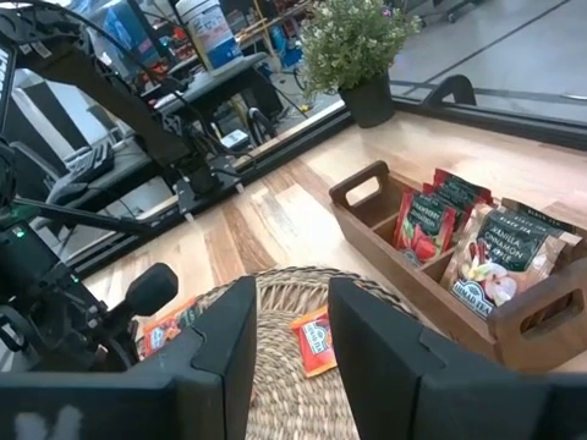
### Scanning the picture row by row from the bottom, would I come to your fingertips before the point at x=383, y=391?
no

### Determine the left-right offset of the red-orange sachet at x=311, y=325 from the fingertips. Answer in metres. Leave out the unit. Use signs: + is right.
0.038

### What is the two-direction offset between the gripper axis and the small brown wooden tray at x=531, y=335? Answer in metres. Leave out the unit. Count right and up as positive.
0.143, -0.081

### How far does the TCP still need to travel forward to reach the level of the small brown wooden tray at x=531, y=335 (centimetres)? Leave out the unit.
8.8

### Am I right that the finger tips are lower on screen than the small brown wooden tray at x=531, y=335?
no

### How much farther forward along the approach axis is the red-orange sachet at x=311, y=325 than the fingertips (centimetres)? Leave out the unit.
20.4

